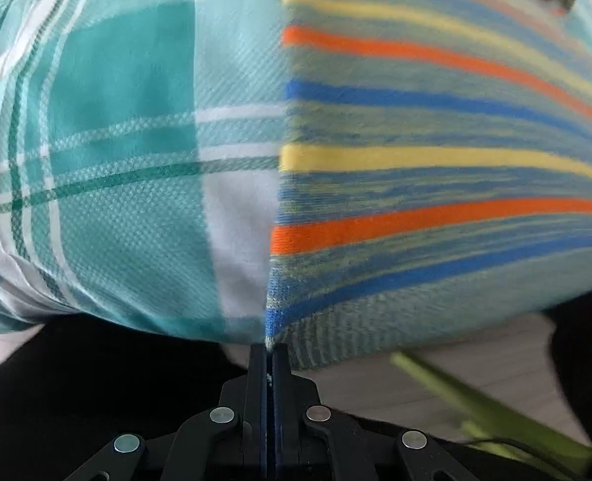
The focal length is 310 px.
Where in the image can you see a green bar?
(484, 407)

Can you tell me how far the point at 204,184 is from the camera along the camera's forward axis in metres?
0.084

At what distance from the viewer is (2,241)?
0.080 meters

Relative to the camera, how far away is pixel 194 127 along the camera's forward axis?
0.266 ft

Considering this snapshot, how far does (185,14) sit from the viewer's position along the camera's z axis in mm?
75

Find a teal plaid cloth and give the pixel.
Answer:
(110,143)

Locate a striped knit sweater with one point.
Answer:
(444, 193)
